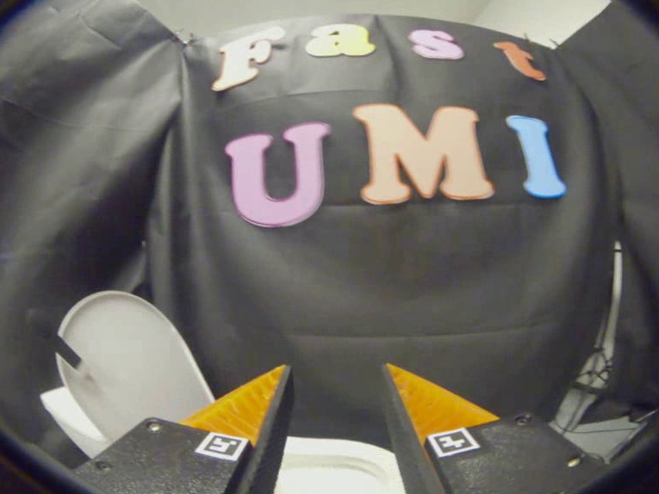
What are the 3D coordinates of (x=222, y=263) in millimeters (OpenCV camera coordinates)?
(-285, 52, 702)

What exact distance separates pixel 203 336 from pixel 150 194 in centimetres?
52.9

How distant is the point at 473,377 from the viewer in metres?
0.579

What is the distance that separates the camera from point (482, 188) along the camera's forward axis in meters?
0.651

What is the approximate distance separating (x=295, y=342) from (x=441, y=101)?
0.898m

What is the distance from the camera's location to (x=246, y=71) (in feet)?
2.666

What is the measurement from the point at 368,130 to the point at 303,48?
1.833 feet

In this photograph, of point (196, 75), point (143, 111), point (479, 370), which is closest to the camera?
point (479, 370)

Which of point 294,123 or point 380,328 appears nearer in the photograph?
point 380,328

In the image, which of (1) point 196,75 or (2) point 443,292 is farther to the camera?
(1) point 196,75

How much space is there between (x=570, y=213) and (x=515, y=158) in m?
0.268

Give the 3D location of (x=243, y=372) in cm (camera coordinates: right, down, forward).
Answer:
(-23.5, 38.6, 64.9)

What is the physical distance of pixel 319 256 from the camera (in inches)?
26.53

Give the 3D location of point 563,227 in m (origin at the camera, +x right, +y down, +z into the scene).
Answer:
(0.694, -0.063, 0.602)

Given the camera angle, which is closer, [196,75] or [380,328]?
[380,328]

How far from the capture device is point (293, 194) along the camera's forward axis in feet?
2.317

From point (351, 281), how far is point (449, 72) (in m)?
0.874

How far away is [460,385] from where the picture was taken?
0.580 m

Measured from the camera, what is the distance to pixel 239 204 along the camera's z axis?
28.30 inches

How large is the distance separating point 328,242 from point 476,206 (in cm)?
40.3

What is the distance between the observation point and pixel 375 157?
0.694 metres

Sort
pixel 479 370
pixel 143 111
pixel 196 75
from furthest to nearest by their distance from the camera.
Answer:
pixel 196 75
pixel 143 111
pixel 479 370

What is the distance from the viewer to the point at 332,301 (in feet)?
2.141
